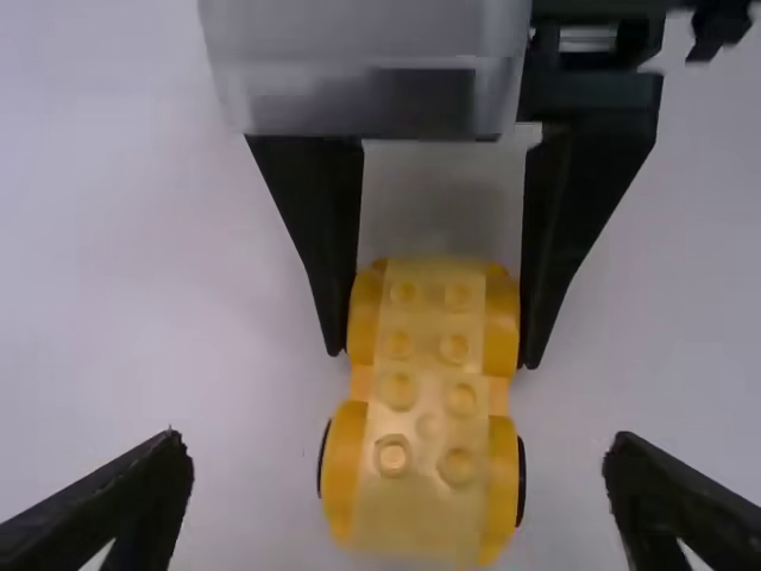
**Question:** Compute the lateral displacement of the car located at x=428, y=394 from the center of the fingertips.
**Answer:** Roughly 1.0 centimetres to the right for the car located at x=428, y=394.

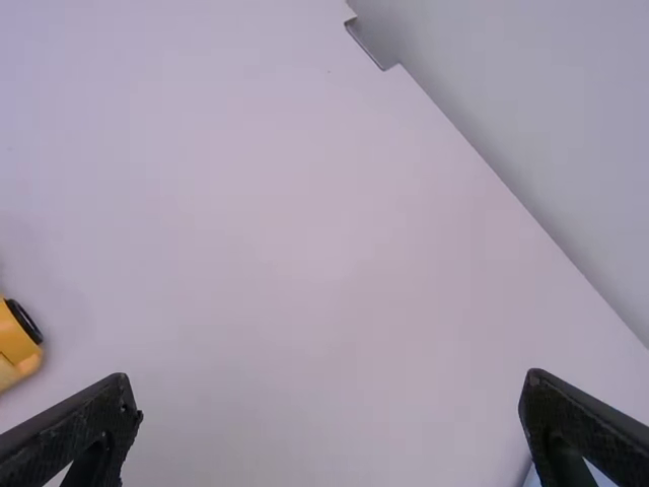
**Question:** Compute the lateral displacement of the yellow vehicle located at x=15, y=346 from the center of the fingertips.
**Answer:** Roughly 14.5 centimetres to the left for the yellow vehicle located at x=15, y=346.

